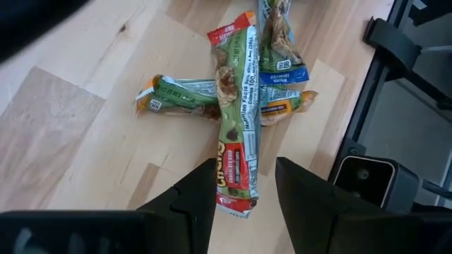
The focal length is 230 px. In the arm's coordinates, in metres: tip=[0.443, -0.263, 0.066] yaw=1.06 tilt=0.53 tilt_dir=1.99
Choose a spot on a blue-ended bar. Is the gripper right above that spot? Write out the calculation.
Blue-ended bar: pixel (283, 60)
Spot straight below the gripper: (225, 163)
Gap right in the image ~ 0.047 m
Gap up in the image ~ 0.073 m
Image right, in the arm's axes = (cos(yaw), sin(yaw)) = (cos(1.06), sin(1.06)) = (0.489, 0.872)
Image up, in the arm's axes = (-sin(yaw), cos(yaw)) = (-0.872, 0.489)
Move = gap right * image right + gap up * image up = 0.047 * (0.489, 0.872) + 0.073 * (-0.872, 0.489) = (-0.041, 0.077) m
Target = tip + move = (0.443, -0.263) + (-0.041, 0.077) = (0.402, -0.186) m
Length of the move = sqrt((-0.041)**2 + 0.077**2) = 0.087 m
Lined up (within 0.02 m)? 0.087 >= 0.02, so no
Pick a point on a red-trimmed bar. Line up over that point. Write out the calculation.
Red-trimmed bar: pixel (236, 121)
Spot straight below the gripper: (225, 163)
Gap right in the image ~ 0.005 m
Gap up in the image ~ 0.026 m
Image right, in the arm's axes = (cos(yaw), sin(yaw)) = (cos(1.06), sin(1.06)) = (0.489, 0.872)
Image up, in the arm's axes = (-sin(yaw), cos(yaw)) = (-0.872, 0.489)
Move = gap right * image right + gap up * image up = 0.005 * (0.489, 0.872) + 0.026 * (-0.872, 0.489) = (-0.020, 0.017) m
Target = tip + move = (0.443, -0.263) + (-0.020, 0.017) = (0.423, -0.246) m
Length of the move = sqrt((-0.020)**2 + 0.017**2) = 0.026 m
Already lined up (within 0.02 m)? 0.026 >= 0.02, so no
